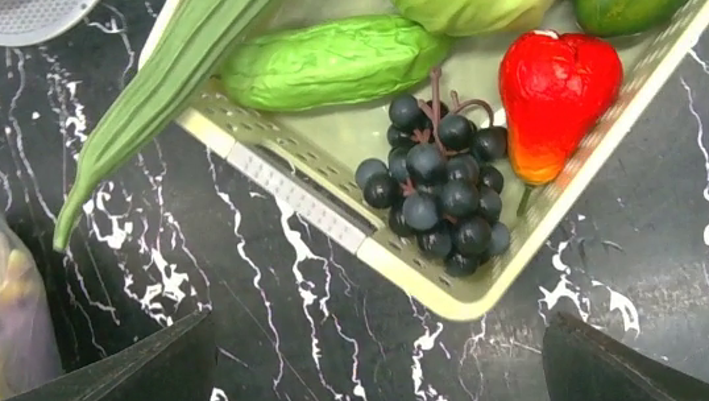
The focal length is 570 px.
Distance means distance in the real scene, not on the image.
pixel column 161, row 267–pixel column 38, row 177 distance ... 11.3 cm
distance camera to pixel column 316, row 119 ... 35.3 cm
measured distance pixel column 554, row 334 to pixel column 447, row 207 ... 13.2 cm
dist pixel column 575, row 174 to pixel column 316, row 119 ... 16.6 cm
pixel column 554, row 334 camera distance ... 13.5 cm
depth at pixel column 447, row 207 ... 26.4 cm
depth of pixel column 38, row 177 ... 42.0 cm
